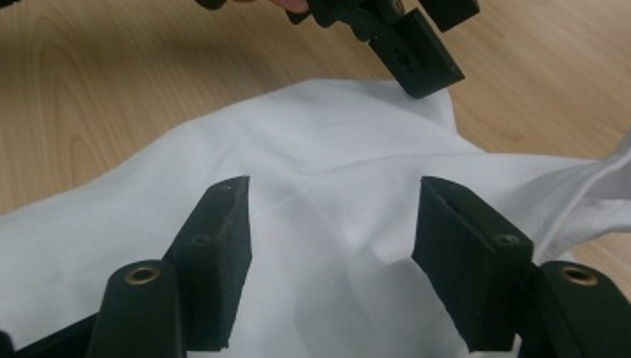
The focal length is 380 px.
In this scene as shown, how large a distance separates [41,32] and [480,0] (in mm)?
318

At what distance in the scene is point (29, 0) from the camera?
266 mm

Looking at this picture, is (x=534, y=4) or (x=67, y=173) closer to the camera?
(x=67, y=173)

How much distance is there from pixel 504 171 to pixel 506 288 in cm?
14.0

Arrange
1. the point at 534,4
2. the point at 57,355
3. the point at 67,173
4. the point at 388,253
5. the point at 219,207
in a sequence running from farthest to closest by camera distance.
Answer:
1. the point at 534,4
2. the point at 67,173
3. the point at 388,253
4. the point at 219,207
5. the point at 57,355

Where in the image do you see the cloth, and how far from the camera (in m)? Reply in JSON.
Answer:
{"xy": [326, 147], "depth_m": 0.205}

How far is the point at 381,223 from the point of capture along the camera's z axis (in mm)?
180

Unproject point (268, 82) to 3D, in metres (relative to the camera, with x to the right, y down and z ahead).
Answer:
(-0.029, -0.060, 0.238)

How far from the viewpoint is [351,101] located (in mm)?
224

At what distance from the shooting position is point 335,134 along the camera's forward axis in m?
0.21

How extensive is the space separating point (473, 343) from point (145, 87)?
222 millimetres

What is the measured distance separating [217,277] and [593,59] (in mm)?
309

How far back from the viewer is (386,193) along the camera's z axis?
188 millimetres

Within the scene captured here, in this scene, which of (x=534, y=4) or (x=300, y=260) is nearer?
(x=300, y=260)

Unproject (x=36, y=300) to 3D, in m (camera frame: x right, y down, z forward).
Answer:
(-0.116, 0.050, 0.153)

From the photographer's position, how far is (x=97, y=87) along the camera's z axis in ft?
0.74

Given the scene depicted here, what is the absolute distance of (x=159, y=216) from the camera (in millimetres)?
178

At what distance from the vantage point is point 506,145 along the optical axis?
223mm
